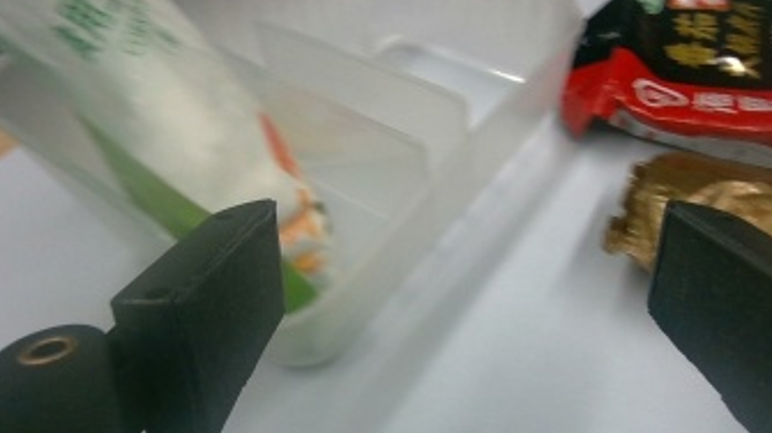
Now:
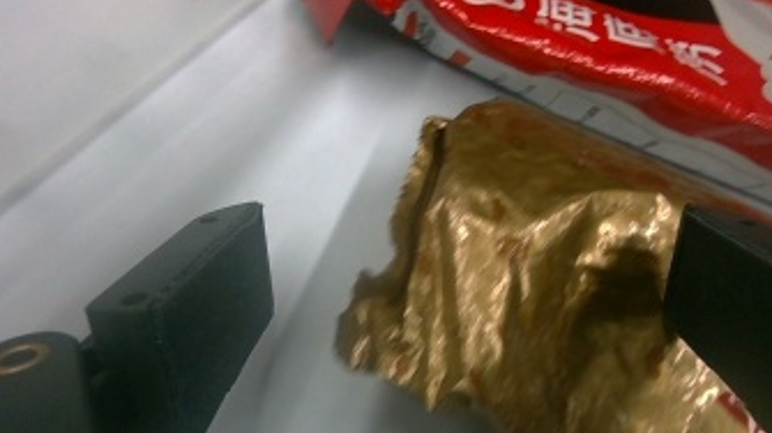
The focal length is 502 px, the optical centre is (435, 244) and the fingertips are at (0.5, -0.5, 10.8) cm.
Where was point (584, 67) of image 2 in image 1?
[725, 128]
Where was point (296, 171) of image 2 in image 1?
[565, 202]
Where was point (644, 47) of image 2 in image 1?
[769, 110]
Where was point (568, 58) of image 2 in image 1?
[714, 125]
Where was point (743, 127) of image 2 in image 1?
out of view
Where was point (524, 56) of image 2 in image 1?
[687, 128]
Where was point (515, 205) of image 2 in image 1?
[680, 190]
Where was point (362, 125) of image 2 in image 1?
[597, 175]
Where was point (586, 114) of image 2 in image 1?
[735, 154]
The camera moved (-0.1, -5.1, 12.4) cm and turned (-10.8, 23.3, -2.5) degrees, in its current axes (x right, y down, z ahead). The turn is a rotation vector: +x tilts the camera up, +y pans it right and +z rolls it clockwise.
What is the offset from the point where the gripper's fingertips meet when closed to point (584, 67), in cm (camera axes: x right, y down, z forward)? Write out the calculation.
Same point in image 1: (725, 128)
Lens distortion: small
Without the rotation = (725, 128) rotated by (10.8, -23.3, 2.5) degrees = (508, 53)
Disparity in x = 508 - 584 = -76 px
Pixels from centre = 508 - 435 = 73 px
Depth = (focal length · move right - pixels from centre · move ahead) / disparity = (502 · (-0.1) - 73 · 12.4) / (-76) = (-50.2 - 905.2) / (-76) = -955.4 / (-76) = 12.6 cm
Right of the camera = (x - centre x) · depth / focal length = (584 - 435) · 12.6 / 502 = 3.7 cm
Down from the camera = (y - centre y) · depth / focal length = (67 - 244) · 12.6 / 502 = -4.4 cm
From the fingertips = (right, down, depth) - fingertips = (3.7, -4.4, 12.6) - (0.5, -0.5, 10.8) = (3.2, -3.9, 1.8) cm
Between the fingers? no
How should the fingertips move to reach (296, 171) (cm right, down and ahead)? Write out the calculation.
Same point in image 1: (565, 202)
Lens distortion: small
Without the rotation = (565, 202) rotated by (10.8, -23.3, 2.5) degrees = (362, 106)
Disparity in x = 362 - 296 = 66 px
Pixels from centre = 362 - 435 = -73 px
Depth = (focal length · move right - pixels from centre · move ahead) / disparity = (502 · (-0.1) - (-73) · 12.4) / 66 = (-50.2 - (-905.2)) / 66 = 855 / 66 = 13.0 cm
Right of the camera = (x - centre x) · depth / focal length = (296 - 435) · 13.0 / 502 = -3.6 cm
Down from the camera = (y - centre y) · depth / focal length = (171 - 244) · 13.0 / 502 = -1.9 cm
From the fingertips = (right, down, depth) - fingertips = (-3.6, -1.9, 13.0) - (0.5, -0.5, 10.8) = (-4.1, -1.4, 2.2) cm
Between the fingers? no
